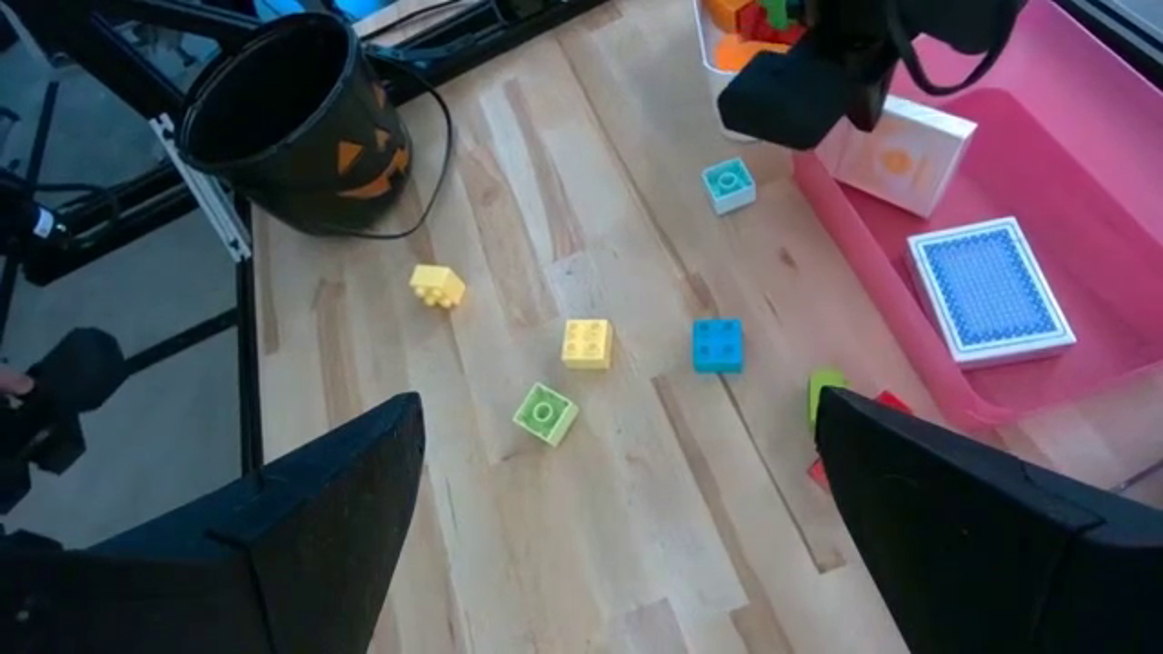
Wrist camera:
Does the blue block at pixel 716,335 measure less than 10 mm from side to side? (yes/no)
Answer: No.
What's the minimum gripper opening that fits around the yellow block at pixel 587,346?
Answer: 34 mm.
